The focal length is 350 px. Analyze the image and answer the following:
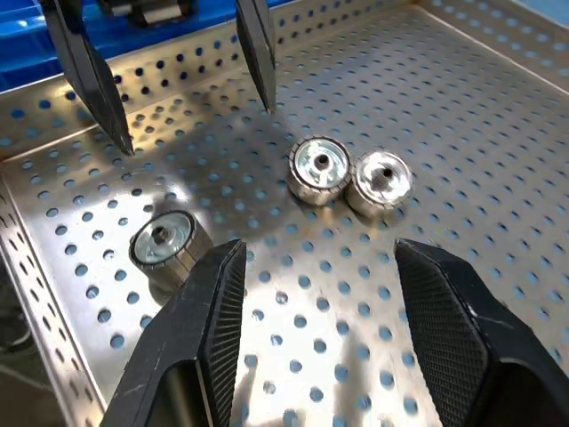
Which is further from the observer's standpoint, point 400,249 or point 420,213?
point 420,213

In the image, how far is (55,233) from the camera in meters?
0.194

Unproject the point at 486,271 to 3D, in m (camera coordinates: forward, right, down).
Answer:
(0.197, 0.119, 0.034)

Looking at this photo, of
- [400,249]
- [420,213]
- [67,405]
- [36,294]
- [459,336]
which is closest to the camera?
[459,336]

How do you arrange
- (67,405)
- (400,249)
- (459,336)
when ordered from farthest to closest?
(67,405), (400,249), (459,336)

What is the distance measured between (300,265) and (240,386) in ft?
0.224

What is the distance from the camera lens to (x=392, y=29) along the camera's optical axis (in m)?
0.338

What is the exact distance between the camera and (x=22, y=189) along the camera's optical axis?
0.208 meters

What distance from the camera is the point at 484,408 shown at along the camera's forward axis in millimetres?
62

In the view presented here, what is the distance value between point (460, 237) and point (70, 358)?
0.215 meters

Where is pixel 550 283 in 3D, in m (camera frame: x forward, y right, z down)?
(0.195, 0.155, 0.040)

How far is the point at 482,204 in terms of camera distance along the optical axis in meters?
0.224

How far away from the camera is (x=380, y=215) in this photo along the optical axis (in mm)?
210

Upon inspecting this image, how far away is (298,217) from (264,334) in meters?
0.073

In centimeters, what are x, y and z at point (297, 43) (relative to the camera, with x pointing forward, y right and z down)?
(30.5, 1.7, -15.0)

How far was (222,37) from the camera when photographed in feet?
0.833

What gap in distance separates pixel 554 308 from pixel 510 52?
25.0 centimetres

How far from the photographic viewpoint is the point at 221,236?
200 millimetres

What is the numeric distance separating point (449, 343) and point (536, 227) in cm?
19.4

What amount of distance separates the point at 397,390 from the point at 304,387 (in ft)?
0.143

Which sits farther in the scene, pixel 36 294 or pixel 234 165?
pixel 234 165

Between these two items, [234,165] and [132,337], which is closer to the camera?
[132,337]

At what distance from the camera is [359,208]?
8.20 inches
